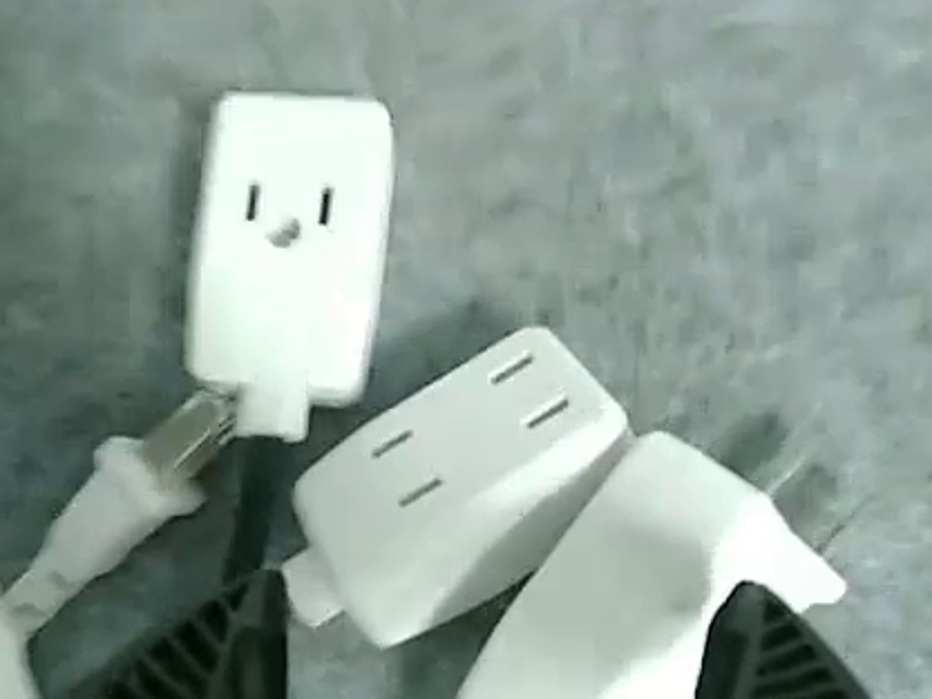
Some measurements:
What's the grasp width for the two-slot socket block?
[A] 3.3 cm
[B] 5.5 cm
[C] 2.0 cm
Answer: A
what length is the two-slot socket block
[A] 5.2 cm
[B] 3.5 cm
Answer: A
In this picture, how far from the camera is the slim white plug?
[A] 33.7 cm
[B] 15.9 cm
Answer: B
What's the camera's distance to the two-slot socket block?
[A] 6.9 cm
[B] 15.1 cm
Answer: B
